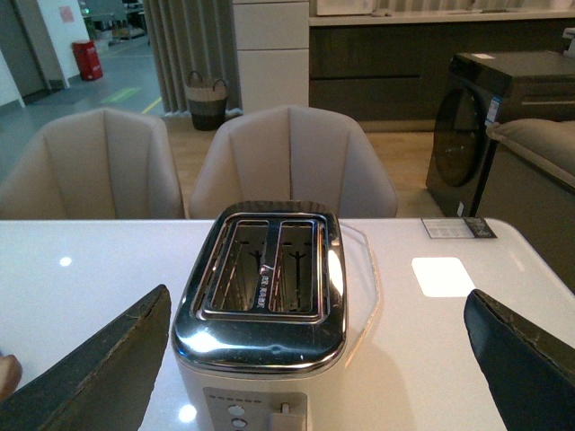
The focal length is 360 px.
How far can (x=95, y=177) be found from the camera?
970mm

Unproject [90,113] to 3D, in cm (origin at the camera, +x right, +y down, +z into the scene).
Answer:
(-52.9, -28.5, 95.0)

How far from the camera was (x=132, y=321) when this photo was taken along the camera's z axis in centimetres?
8.2

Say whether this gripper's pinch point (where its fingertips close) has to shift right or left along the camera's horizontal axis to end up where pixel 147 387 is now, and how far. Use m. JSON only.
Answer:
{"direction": "left", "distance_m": 0.042}

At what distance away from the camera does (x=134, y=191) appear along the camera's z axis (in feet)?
3.163

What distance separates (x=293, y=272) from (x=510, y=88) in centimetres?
157.2

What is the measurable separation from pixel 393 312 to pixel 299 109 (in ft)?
1.935

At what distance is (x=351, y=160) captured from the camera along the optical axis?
2.943 feet

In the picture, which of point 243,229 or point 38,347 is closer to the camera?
point 243,229

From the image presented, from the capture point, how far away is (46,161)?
36.69 inches

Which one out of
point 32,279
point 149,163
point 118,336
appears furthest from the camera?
point 149,163

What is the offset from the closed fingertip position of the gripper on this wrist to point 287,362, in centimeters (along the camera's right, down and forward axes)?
(-0.8, 8.5, 16.9)

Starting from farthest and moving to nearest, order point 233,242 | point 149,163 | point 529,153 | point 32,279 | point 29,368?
1. point 529,153
2. point 149,163
3. point 32,279
4. point 29,368
5. point 233,242

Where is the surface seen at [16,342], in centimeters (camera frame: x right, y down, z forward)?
(-39.9, 18.1, 52.1)

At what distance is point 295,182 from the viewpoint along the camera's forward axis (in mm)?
956

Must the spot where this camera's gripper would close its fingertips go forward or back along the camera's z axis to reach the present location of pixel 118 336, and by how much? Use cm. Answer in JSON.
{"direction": "back", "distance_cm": 2.4}

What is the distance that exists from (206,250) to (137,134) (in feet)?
2.194

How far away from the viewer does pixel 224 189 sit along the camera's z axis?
0.872m

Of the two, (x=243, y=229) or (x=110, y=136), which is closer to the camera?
(x=243, y=229)

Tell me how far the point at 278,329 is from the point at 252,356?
0.099 feet

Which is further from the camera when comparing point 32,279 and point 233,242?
point 32,279

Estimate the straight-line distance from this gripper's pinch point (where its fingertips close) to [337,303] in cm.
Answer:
22.6

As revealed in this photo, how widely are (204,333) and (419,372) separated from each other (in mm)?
321

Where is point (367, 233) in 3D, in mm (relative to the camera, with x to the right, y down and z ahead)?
(163, 29, 737)

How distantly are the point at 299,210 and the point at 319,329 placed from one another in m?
0.185

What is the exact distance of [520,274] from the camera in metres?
0.630

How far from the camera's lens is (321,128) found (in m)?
0.911
